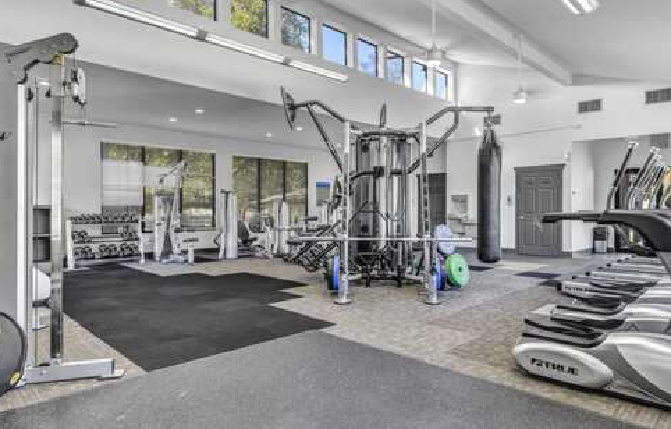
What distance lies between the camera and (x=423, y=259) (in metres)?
5.78

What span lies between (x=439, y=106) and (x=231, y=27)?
594 centimetres

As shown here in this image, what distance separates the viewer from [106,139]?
9813 millimetres

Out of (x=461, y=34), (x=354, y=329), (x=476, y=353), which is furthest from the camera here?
(x=461, y=34)

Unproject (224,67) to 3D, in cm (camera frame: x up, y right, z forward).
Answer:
(232, -174, 688)

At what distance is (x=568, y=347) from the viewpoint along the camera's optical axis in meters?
2.64

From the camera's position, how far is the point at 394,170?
6.27m

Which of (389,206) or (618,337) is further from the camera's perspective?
(389,206)

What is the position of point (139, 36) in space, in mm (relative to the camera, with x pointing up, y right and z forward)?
(2402, -2639, 5906)

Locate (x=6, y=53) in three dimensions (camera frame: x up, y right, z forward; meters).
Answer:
(1.04, -2.13, 2.86)

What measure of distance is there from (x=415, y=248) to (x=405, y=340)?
14.5ft

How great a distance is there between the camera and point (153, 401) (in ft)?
8.36

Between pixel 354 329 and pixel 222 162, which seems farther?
pixel 222 162

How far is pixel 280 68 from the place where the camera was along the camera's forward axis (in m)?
7.49

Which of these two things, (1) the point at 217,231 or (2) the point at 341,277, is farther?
(1) the point at 217,231

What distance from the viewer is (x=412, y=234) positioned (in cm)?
631

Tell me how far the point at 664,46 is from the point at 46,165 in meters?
11.0

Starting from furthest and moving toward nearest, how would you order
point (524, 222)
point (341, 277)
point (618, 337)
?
point (524, 222), point (341, 277), point (618, 337)

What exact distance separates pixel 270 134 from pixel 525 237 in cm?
698

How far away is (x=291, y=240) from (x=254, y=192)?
278 inches

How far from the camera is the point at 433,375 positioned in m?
2.87

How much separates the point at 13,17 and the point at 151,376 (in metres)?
4.63

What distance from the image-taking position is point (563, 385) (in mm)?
2639
